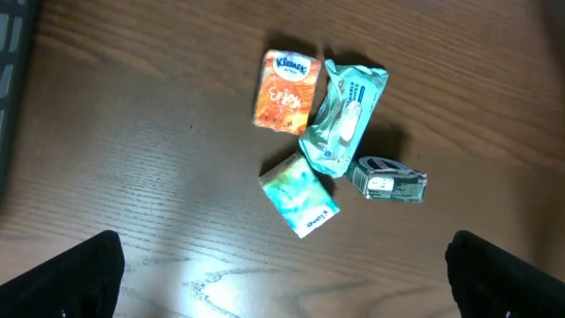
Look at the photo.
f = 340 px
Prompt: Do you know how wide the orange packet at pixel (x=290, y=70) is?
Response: approximately 5.1 cm

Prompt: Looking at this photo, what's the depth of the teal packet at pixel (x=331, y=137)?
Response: approximately 32.9 cm

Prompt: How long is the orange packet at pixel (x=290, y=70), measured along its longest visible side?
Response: approximately 7.5 cm

